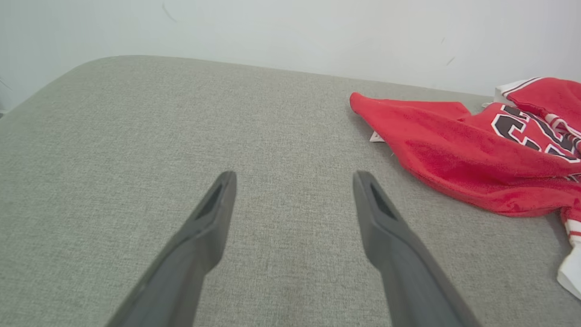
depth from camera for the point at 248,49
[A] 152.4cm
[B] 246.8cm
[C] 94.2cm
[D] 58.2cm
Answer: [D]
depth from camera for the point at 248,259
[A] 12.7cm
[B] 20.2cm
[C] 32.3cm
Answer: [B]
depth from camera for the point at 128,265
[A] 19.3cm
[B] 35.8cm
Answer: [A]
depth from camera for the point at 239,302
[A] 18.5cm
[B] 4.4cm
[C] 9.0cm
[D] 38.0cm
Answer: [A]
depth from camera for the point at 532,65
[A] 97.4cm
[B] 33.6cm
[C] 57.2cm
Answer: [C]
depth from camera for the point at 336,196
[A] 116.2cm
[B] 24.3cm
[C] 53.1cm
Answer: [B]
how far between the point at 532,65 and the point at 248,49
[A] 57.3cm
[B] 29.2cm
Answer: [A]
